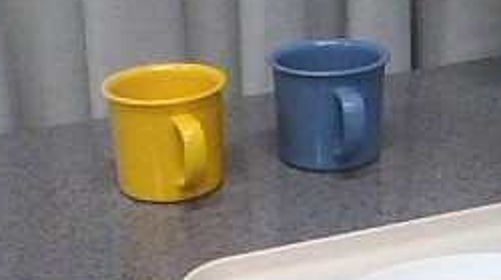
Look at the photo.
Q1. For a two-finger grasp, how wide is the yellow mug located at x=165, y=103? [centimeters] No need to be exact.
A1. 7

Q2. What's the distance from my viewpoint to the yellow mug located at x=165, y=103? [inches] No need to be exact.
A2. 23

